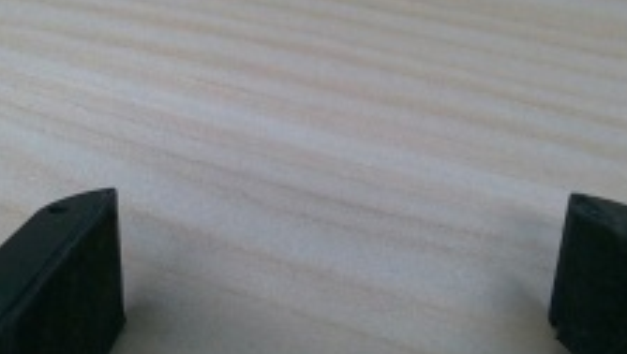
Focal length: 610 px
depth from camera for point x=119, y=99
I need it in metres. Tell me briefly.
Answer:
Point x=119, y=99 has a depth from the camera of 0.124 m.
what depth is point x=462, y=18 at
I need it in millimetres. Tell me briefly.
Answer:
Along the camera's viewing axis, point x=462, y=18 is 141 mm out.
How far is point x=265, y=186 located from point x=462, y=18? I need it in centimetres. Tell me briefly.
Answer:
Measured point to point, point x=265, y=186 and point x=462, y=18 are 6.2 cm apart.
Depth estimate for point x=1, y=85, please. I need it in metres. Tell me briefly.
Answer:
Point x=1, y=85 has a depth from the camera of 0.125 m.
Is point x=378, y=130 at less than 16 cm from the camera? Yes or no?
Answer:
Yes
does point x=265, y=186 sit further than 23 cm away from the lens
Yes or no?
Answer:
No
